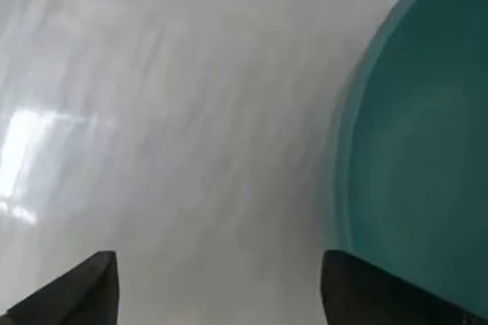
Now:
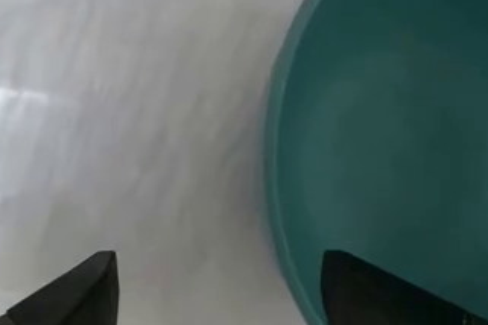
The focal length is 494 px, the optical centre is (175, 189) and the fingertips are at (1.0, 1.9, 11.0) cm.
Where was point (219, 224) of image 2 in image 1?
[276, 244]
